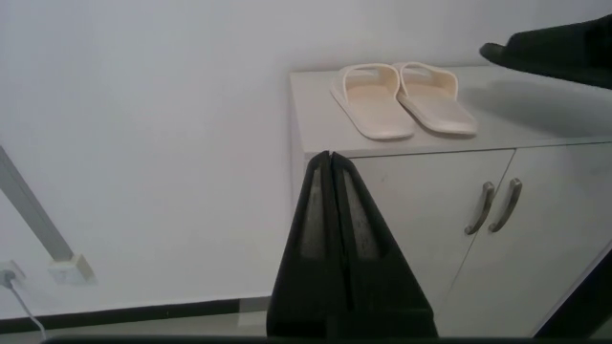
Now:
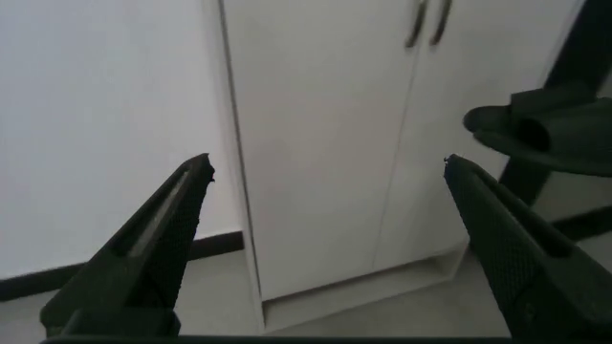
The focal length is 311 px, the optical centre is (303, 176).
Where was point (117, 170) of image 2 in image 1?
[201, 244]
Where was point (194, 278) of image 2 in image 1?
[249, 328]
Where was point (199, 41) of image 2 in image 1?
[282, 159]
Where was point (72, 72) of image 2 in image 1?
[181, 178]
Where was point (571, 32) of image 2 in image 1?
out of view
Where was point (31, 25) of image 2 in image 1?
[158, 148]
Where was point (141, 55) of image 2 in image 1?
[234, 168]
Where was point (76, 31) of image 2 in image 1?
[189, 151]
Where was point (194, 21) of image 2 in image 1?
[281, 145]
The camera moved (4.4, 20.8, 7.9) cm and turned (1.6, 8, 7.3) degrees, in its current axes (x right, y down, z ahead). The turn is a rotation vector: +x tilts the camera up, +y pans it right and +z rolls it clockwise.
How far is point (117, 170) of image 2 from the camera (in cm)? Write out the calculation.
Match in image 1: (201, 244)
Lens distortion: small
With the camera's turn undone = (201, 244) rotated by (-1.6, -8, -7.3) degrees = (160, 273)
Parallax in y = 273 - 170 = 103 px
Pixels from centre = 273 - 176 = 97 px
Depth = (focal length * move down - pixels from centre * move ahead) / parallax = (311 * 20.8 - 97 * 7.9) / 103 = (6468.8 - 766.3) / 103 = 5702.5 / 103 = 55.4 cm
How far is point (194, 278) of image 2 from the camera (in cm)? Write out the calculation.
Match in image 1: (249, 328)
Lens distortion: small
With the camera's turn undone = (249, 328) rotated by (-1.6, -8, -7.3) degrees = (223, 353)
Parallax in y = 353 - 278 = 75 px
Pixels from centre = 353 - 176 = 177 px
Depth = (focal length * move down - pixels from centre * move ahead) / parallax = (311 * 20.8 - 177 * 7.9) / 75 = (6468.8 - 1398.3) / 75 = 5070.5 / 75 = 67.6 cm
